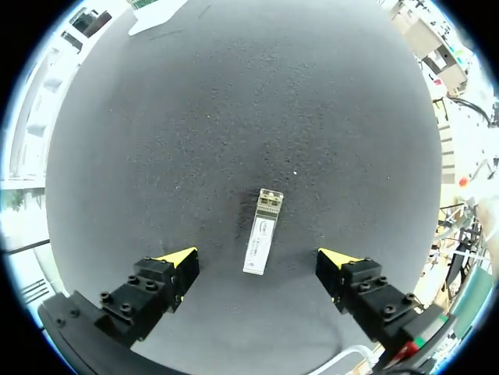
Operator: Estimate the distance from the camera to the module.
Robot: 3.7 in
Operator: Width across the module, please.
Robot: 0.5 in
